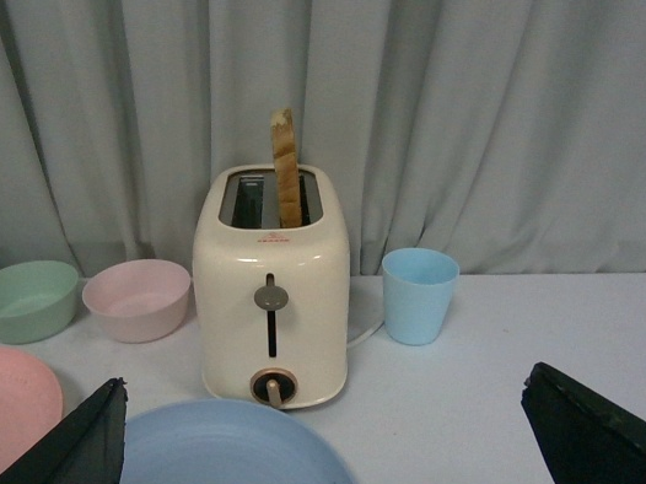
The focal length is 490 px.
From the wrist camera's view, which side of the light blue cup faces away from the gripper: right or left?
right

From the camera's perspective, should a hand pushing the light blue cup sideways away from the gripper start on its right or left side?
left

